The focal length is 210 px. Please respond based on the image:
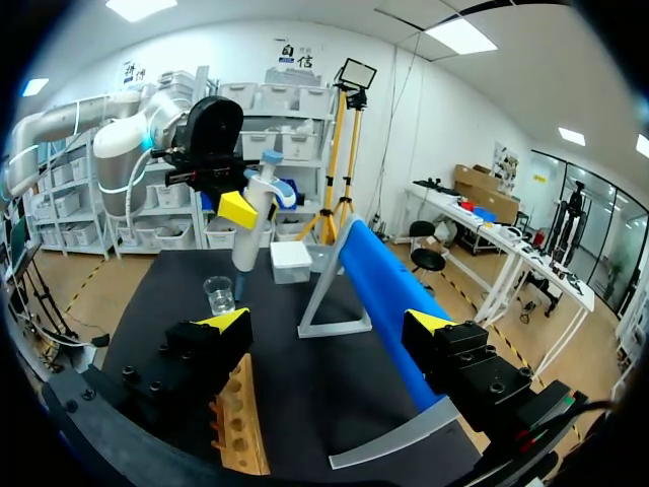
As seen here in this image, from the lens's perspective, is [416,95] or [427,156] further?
[427,156]

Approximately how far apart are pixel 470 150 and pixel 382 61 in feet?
6.490

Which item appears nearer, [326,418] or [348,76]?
[326,418]

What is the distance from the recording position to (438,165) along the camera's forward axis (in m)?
2.694

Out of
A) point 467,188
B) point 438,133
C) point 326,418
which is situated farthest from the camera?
point 467,188

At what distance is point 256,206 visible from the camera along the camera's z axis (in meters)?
0.196

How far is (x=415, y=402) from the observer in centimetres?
12.7

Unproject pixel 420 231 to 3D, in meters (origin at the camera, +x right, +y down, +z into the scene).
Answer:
(0.771, -0.044, 1.695)

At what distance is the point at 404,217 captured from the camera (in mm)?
2770

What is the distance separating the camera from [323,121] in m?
1.960

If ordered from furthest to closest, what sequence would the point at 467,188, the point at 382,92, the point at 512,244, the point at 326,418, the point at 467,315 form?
the point at 467,188 → the point at 382,92 → the point at 467,315 → the point at 512,244 → the point at 326,418

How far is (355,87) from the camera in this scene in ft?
4.573

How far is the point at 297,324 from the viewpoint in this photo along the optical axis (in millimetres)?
452

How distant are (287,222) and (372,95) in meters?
1.758

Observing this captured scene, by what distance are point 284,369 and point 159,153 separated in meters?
0.409

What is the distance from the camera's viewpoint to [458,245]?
287.9 centimetres

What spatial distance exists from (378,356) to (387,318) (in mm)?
255

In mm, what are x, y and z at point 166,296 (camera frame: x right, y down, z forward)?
(-436, 160, 437)

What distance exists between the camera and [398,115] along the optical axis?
7.335 ft

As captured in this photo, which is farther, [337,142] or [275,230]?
[275,230]

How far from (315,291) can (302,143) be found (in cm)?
148.4

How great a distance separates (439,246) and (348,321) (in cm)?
198.3

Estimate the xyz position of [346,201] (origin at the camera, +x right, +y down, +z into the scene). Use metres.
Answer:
(0.167, -0.345, 2.051)
